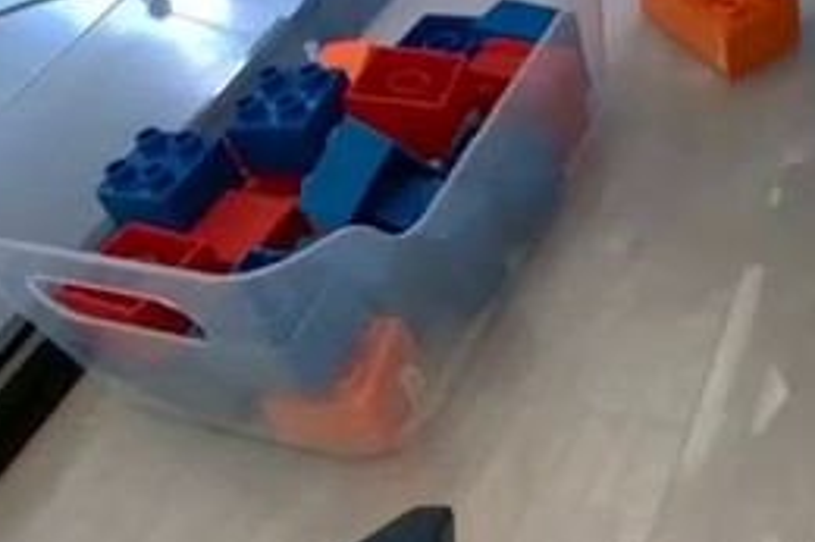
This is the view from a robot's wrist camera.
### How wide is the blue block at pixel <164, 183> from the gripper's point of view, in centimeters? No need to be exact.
4

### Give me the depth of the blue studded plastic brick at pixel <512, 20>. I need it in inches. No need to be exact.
14

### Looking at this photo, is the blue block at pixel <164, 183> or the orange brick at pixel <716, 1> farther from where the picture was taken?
orange brick

